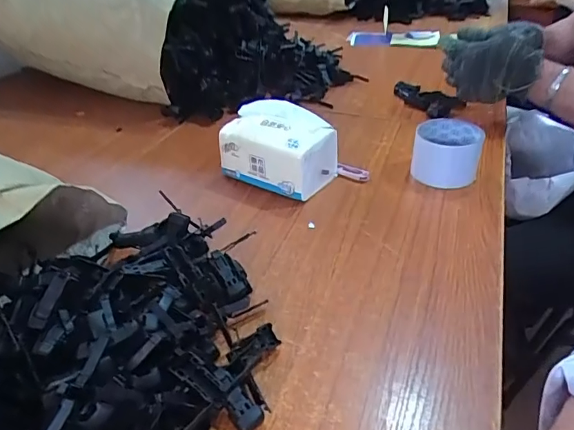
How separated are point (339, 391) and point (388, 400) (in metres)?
0.039

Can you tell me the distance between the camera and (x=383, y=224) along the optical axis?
537 mm

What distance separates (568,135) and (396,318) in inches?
23.57

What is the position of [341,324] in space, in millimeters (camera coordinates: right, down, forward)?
(50, 100, 420)

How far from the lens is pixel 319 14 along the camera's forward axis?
150.8 cm

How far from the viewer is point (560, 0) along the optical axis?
3.956 feet

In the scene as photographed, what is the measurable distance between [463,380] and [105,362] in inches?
10.67

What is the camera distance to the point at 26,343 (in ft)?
1.095

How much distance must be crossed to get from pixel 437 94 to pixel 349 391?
23.52 inches

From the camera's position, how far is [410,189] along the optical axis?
0.590 meters

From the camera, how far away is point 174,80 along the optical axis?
744 millimetres

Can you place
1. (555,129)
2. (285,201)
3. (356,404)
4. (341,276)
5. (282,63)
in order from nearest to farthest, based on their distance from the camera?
(356,404), (341,276), (285,201), (555,129), (282,63)

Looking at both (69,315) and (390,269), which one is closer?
(69,315)

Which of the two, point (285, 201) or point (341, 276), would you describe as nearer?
point (341, 276)

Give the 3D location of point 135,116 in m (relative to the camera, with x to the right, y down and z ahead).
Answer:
(-0.260, -0.168, 0.792)

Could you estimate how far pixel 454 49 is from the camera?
27.44 inches

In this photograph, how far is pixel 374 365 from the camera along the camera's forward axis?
381 mm

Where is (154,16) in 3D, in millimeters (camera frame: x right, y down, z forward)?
(-198, -295, 687)

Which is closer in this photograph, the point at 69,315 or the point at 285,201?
the point at 69,315

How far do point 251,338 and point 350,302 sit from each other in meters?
0.108

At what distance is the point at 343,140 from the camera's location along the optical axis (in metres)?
0.756

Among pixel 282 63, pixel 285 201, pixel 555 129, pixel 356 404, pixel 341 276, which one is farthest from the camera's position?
pixel 282 63

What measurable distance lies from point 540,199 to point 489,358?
43.8 centimetres
